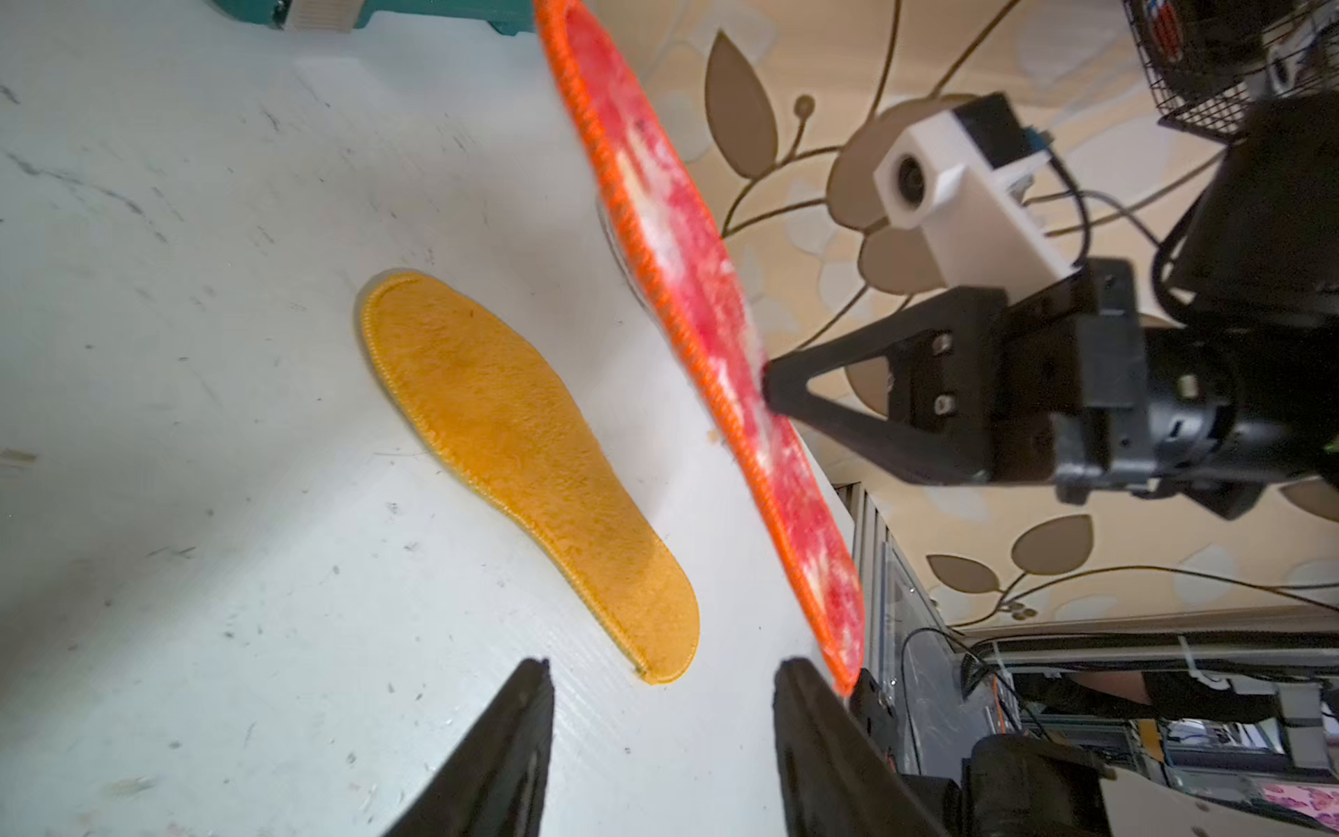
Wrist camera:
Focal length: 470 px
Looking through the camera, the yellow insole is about 21.9 cm away.
